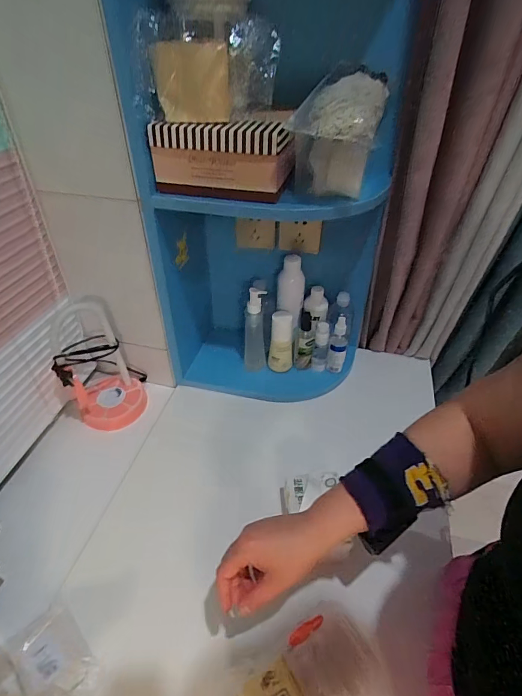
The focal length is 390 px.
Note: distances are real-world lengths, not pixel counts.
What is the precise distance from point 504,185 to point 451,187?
0.074 meters

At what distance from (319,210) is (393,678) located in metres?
0.612

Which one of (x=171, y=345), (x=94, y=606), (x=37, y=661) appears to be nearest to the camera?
(x=37, y=661)

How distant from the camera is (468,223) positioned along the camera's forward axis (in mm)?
658

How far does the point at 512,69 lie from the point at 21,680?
971mm

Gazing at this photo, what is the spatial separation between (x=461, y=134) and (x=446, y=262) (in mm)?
208

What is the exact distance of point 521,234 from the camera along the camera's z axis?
652 mm

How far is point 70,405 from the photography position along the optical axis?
0.807 meters

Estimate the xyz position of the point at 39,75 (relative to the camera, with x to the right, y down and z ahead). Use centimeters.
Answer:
(-39.3, -48.3, 69.6)

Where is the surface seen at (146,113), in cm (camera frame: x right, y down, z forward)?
(-15.8, -32.4, 54.3)

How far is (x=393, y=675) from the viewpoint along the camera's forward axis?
18.92 inches

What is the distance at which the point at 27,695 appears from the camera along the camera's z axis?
45.8cm

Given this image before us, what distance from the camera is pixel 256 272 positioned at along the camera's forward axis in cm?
83.5

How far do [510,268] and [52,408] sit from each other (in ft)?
2.923

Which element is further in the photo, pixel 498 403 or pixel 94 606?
pixel 94 606

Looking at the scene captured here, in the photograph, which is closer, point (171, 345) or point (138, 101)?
point (138, 101)

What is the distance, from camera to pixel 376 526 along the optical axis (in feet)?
1.420

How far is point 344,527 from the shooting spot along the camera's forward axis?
0.421 m

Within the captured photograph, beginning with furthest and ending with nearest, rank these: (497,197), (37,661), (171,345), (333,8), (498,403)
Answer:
(171,345) > (497,197) > (37,661) > (333,8) > (498,403)

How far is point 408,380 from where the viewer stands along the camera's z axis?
93.4 cm

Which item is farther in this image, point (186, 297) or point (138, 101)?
point (186, 297)

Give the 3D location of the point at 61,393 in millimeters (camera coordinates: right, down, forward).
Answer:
(-400, 92, 786)

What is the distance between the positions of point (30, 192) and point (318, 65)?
1.540ft
